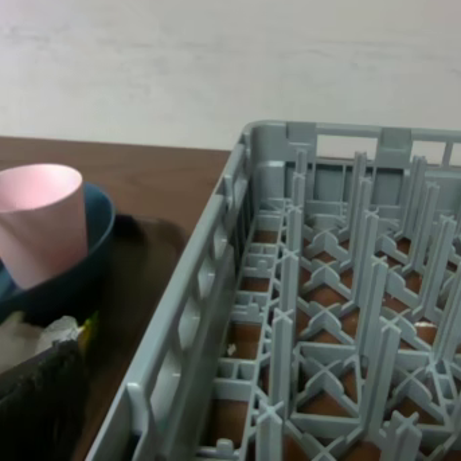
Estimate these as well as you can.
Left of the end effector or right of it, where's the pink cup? Left.
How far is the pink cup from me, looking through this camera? 29.5 centimetres.
